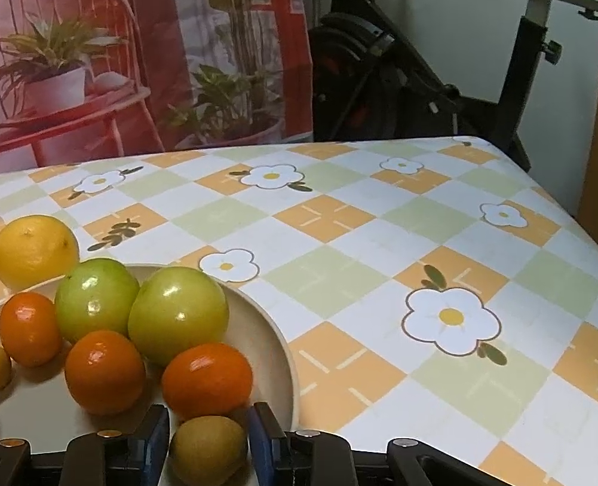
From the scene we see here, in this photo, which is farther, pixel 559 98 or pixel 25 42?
pixel 559 98

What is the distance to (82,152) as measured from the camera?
3.065 ft

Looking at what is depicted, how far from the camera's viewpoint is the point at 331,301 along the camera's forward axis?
248 mm

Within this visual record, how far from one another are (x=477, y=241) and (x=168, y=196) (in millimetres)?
255

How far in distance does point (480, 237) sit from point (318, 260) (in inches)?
4.78

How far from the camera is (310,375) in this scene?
20.2 centimetres

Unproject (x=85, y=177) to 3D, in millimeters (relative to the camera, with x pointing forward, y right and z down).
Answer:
(444, -228, -78)

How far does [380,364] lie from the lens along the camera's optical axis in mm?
207

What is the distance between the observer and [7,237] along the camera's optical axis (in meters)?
0.235

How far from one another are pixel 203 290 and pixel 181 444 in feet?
0.242

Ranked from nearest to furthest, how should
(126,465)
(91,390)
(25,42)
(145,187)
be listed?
(126,465)
(91,390)
(145,187)
(25,42)

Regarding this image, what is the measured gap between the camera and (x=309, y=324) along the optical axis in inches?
9.14

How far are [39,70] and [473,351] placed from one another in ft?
3.152

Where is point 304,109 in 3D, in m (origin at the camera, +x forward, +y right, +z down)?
(1.314, 0.027, -0.403)

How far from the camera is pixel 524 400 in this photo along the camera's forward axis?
18.2 centimetres

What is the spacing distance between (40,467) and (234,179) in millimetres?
344

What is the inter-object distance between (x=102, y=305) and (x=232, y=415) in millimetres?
82

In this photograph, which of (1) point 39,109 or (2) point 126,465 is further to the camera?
(1) point 39,109

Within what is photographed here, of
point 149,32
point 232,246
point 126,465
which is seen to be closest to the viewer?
point 126,465

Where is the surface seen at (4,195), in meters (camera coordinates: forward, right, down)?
(0.428, -0.329, -0.066)

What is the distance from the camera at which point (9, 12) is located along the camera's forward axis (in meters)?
0.695

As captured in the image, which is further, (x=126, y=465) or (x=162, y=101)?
(x=162, y=101)

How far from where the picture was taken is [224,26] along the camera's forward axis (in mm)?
1048
